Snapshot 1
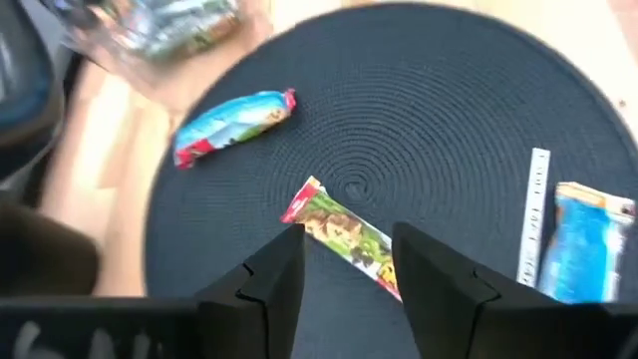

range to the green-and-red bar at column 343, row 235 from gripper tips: 116 millimeters
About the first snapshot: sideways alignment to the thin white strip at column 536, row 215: 134 millimeters to the right
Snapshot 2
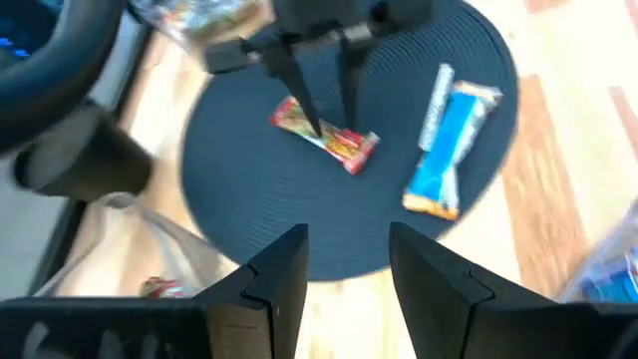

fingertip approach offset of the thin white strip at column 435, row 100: 227 millimeters
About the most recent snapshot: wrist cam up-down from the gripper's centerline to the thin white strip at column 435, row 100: 24 millimeters up
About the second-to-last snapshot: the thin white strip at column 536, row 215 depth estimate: 216 millimeters
